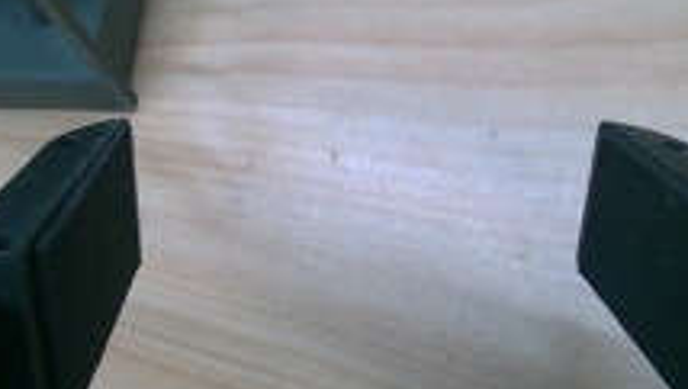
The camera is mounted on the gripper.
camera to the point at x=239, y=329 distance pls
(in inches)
The point at x=239, y=329 is at a depth of 5.6 in.
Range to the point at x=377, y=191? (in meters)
The depth of the point at x=377, y=191 is 0.149 m.
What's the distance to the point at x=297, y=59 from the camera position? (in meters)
The depth of the point at x=297, y=59 is 0.166 m.
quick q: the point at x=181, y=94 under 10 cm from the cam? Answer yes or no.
no
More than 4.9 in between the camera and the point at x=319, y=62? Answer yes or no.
yes
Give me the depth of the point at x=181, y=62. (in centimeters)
The point at x=181, y=62 sits 17.3 cm from the camera.
